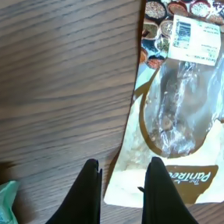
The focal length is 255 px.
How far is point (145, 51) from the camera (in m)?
0.247
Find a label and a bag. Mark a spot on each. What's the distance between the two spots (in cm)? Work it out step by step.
Label: pixel (194, 38), depth ≈ 24.6 cm
Bag: pixel (194, 99), depth ≈ 26.2 cm
Difference across the image ≈ 6.0 cm
Depth difference = 26.2 − 24.6 = 1.6 cm
Total distance = √(difference across the image² + depth difference²) = √(6.0² + 1.6²) = 6.2 cm
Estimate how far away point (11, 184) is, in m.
0.225
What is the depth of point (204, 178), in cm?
28.7
